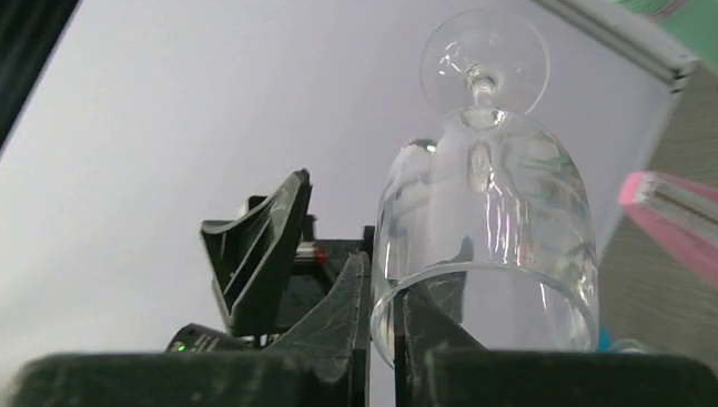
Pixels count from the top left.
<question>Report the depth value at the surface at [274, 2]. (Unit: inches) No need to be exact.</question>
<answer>31 inches</answer>
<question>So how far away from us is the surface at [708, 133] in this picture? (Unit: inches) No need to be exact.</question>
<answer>26 inches</answer>
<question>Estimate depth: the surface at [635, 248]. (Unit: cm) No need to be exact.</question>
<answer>71 centimeters</answer>
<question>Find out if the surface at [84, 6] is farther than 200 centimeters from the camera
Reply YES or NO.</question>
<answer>NO</answer>
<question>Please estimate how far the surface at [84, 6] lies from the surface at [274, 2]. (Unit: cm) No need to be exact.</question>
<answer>28 centimeters</answer>
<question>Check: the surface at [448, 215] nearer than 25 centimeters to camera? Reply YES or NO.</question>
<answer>YES</answer>
